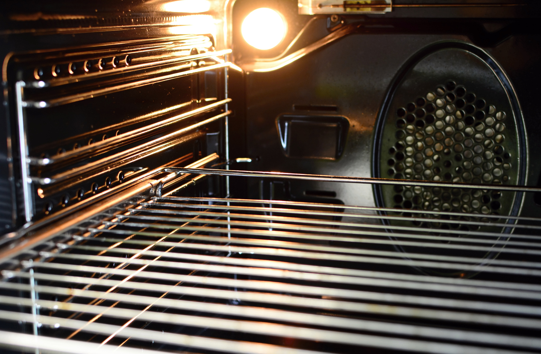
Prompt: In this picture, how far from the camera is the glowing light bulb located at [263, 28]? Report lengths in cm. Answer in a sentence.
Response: The camera sees the glowing light bulb located at [263, 28] at a depth of 68.9 cm.

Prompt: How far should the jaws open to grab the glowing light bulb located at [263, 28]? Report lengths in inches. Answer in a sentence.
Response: Measured across, the glowing light bulb located at [263, 28] comes to 1.7 in.

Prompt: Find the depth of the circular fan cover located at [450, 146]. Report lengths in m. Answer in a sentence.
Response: The circular fan cover located at [450, 146] has a depth from the camera of 0.683 m.

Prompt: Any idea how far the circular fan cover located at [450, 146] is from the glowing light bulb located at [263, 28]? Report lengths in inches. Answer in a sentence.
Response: The circular fan cover located at [450, 146] and the glowing light bulb located at [263, 28] sit about 8.2 in from each other.

